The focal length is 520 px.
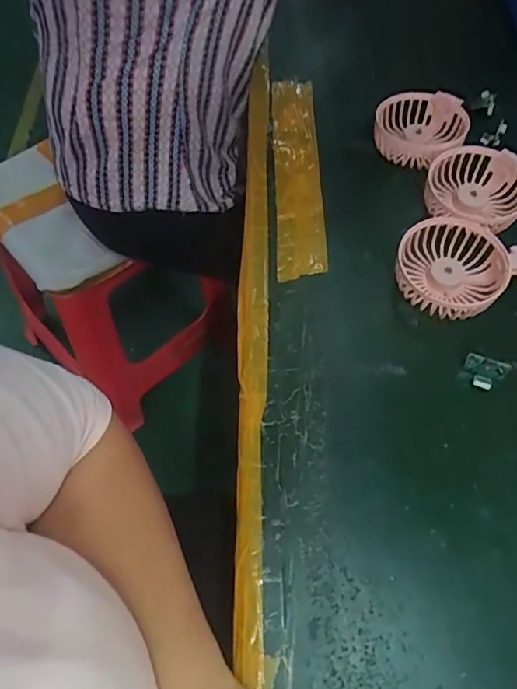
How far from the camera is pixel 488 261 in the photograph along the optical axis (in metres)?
0.439

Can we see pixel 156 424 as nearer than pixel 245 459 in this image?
No

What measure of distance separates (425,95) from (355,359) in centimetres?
30.5

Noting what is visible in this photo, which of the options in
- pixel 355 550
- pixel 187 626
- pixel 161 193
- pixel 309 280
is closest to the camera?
pixel 187 626

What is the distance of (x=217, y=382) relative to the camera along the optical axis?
3.434 ft

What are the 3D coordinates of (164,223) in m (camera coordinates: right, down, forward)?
(-0.125, -0.160, 0.688)

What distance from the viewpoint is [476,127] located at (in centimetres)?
54.5

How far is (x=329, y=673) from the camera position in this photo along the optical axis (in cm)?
31.6

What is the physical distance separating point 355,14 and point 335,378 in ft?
1.986

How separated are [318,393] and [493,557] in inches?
6.35

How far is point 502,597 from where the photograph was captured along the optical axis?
0.331m

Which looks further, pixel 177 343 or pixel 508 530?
pixel 177 343

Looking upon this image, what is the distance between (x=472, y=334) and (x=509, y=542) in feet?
0.520

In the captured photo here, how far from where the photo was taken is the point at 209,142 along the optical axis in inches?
24.14

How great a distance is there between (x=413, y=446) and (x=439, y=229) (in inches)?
7.56

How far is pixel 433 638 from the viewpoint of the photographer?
0.324 metres

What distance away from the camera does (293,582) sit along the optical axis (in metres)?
0.339

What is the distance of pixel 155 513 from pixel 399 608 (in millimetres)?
169

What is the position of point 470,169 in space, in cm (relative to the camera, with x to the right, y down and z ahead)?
(20.2, -16.7, 48.8)

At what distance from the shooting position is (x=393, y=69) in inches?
36.21

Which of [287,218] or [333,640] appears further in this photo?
[287,218]

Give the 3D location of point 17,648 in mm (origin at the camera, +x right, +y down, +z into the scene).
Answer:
(-98, 123, 214)

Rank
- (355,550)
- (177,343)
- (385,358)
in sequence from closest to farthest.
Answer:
(355,550), (385,358), (177,343)
